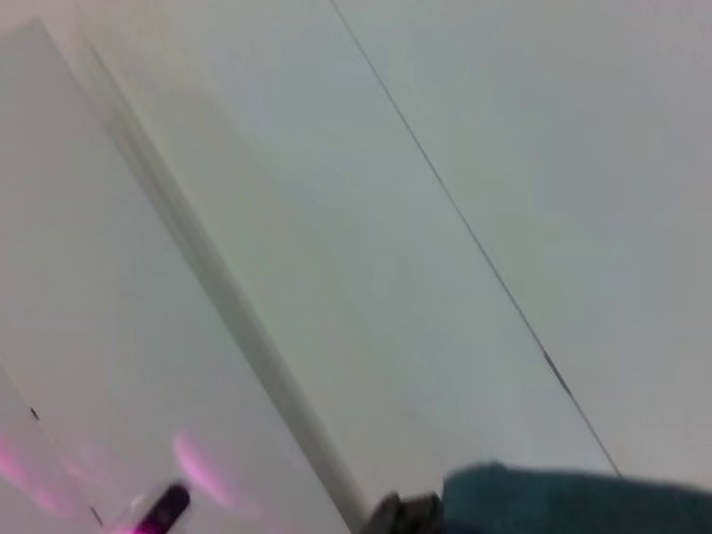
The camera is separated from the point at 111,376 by 4.7 ft.
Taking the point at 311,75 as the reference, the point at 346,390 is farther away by 1.3 ft.
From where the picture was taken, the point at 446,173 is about 2.7 ft away.
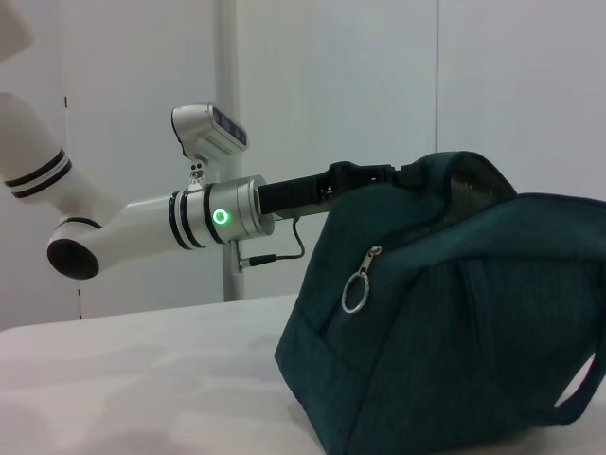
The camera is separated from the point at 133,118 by 4.6 ft.
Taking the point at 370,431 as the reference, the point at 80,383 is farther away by 0.7 ft.
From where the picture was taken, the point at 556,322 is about 1.2 ft away.
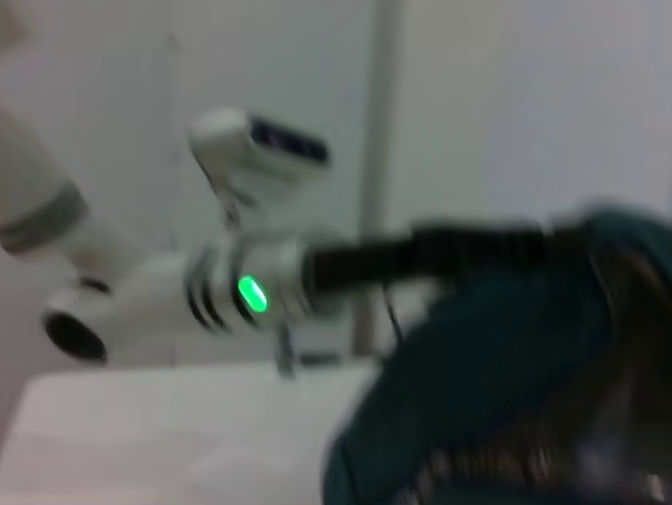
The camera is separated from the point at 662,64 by 2.3 ft.
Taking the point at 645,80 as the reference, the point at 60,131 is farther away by 2.0 ft.
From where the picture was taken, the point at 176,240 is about 4.6 ft away.
